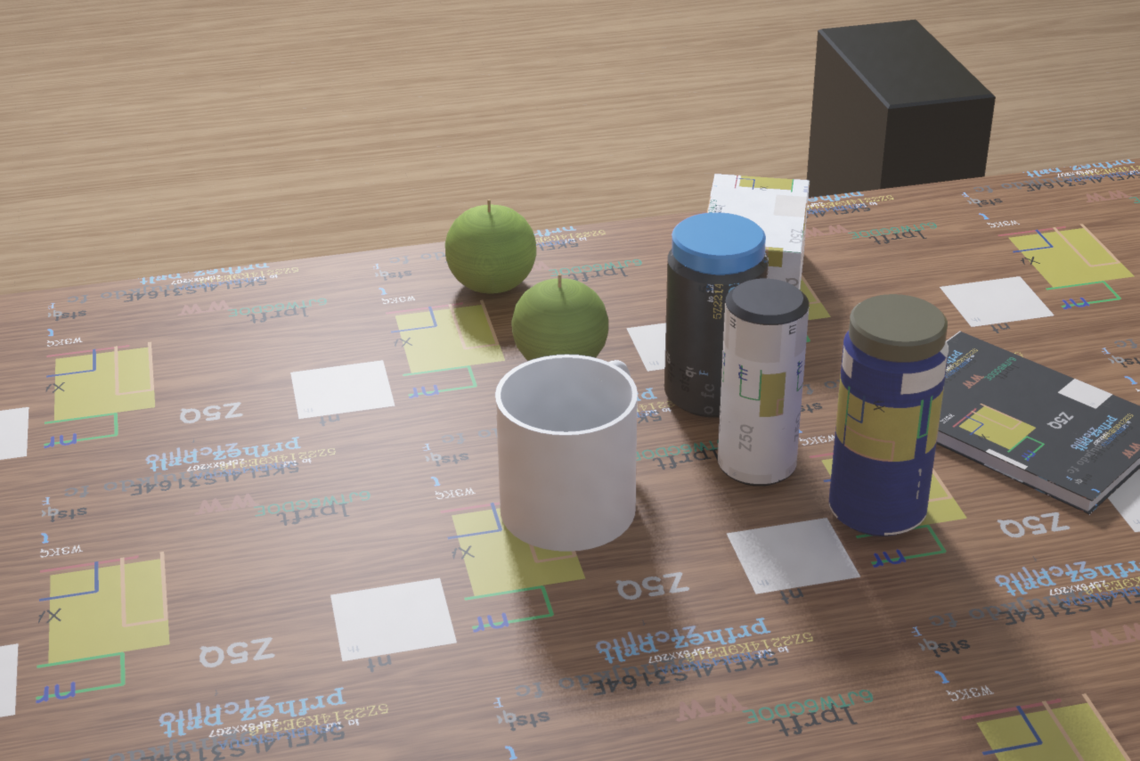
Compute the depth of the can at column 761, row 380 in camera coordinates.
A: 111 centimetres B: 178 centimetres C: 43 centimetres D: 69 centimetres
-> A
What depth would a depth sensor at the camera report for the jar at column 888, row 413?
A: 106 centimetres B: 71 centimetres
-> A
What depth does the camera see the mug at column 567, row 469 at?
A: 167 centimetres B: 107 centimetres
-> B
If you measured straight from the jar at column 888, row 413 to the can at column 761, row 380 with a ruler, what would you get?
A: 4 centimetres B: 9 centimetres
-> B
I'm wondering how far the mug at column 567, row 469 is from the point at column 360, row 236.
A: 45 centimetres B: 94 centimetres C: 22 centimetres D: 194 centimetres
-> D
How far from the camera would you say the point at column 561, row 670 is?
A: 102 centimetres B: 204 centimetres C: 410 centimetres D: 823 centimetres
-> A
